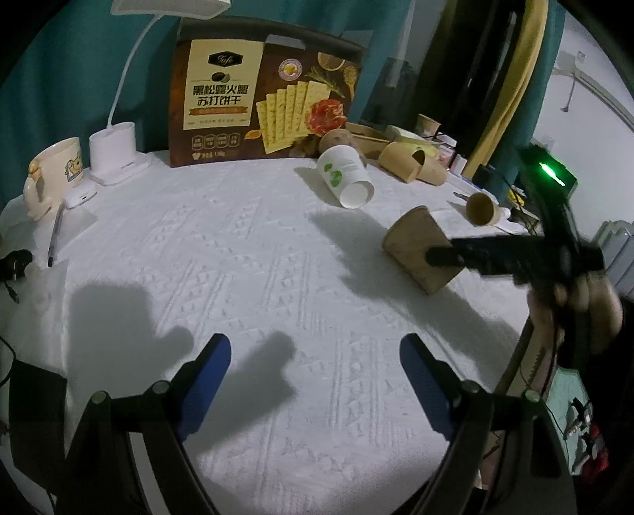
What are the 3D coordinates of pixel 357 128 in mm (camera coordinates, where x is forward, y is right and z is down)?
(567, 115, -377)

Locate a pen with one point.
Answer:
(56,234)

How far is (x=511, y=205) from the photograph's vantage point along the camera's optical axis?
3.064 ft

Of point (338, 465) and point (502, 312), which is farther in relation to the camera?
point (502, 312)

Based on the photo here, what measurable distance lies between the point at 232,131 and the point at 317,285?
29.7 centimetres

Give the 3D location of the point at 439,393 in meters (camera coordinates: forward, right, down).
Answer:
(0.068, 0.043, 0.043)

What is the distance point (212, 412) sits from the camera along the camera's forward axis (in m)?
0.132

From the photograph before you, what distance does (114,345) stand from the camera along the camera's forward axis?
136 millimetres

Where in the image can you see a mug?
(56,174)

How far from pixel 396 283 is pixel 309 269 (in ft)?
0.326

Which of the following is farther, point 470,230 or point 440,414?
point 470,230

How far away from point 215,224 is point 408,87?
137.2cm

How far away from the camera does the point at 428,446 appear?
142 mm

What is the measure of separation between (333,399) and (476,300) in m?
0.247

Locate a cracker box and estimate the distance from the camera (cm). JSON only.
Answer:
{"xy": [266, 95], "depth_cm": 31.4}

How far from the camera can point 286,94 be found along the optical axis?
32.9 cm

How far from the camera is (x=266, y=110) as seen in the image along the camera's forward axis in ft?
1.103

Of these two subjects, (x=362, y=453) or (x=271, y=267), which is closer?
(x=362, y=453)

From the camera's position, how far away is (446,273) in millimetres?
234

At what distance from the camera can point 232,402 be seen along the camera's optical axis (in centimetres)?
14.2
